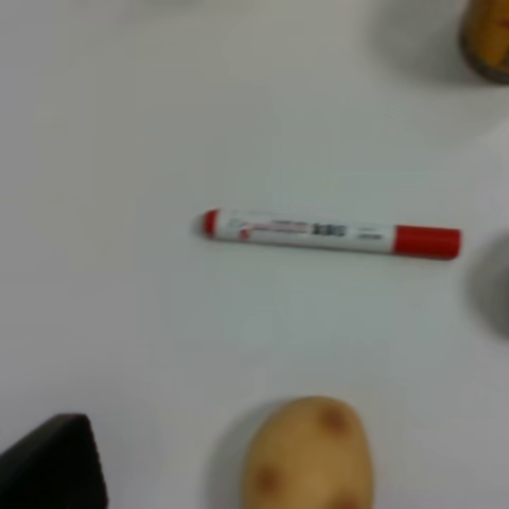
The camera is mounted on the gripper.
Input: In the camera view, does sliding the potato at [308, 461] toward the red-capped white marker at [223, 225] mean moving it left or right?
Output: Left.
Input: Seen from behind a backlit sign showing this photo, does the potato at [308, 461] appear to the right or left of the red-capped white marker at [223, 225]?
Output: Left.
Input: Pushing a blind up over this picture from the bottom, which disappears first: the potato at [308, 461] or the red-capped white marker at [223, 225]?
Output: The potato.
